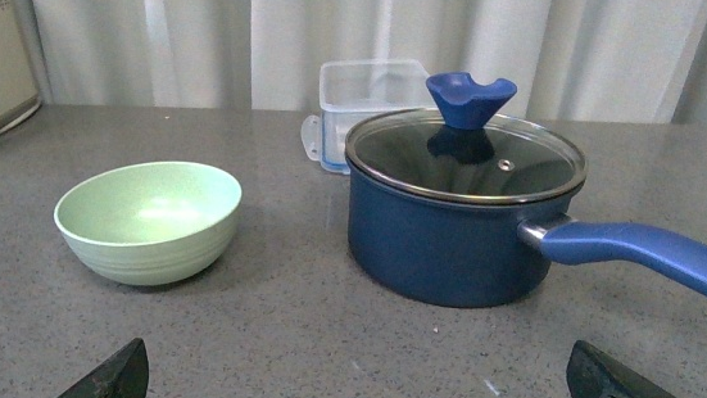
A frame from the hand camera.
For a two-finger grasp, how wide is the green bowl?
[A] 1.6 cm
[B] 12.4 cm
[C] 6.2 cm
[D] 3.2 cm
[B]
